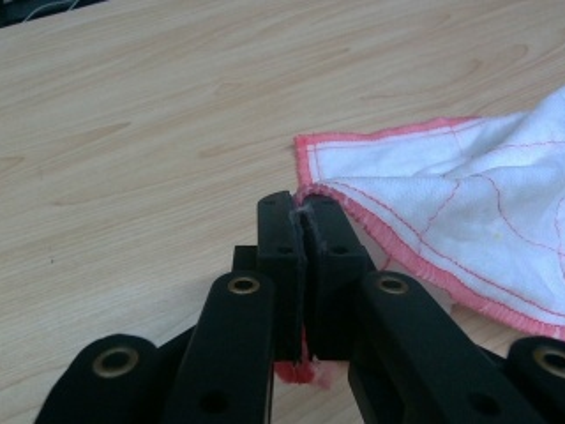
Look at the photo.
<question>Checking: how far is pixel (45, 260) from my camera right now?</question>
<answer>196 millimetres.</answer>
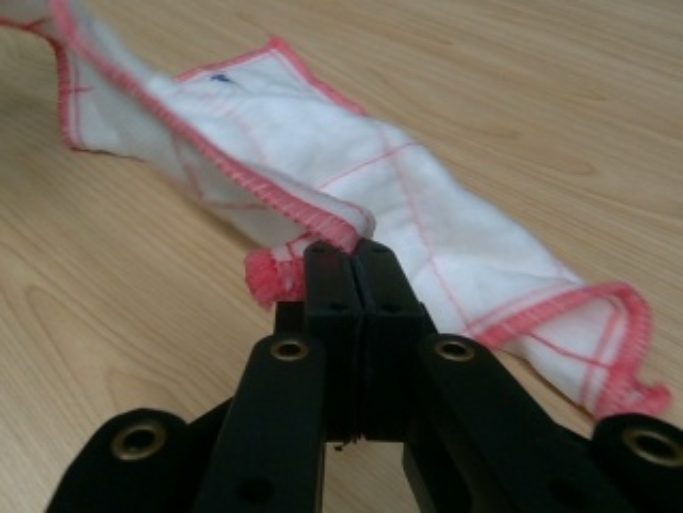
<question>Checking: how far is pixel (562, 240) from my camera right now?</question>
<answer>216 millimetres.</answer>
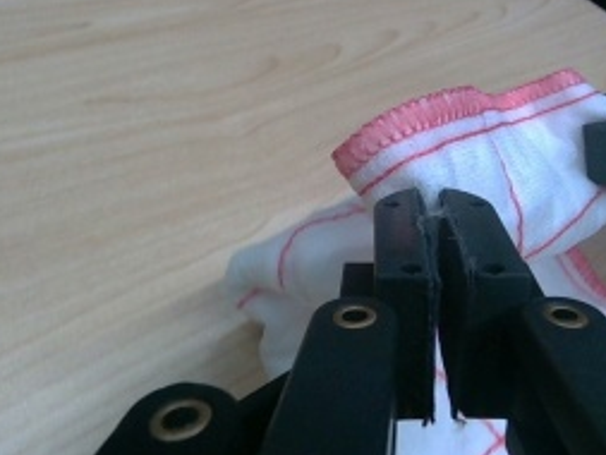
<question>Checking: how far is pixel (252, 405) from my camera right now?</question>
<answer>69 millimetres.</answer>
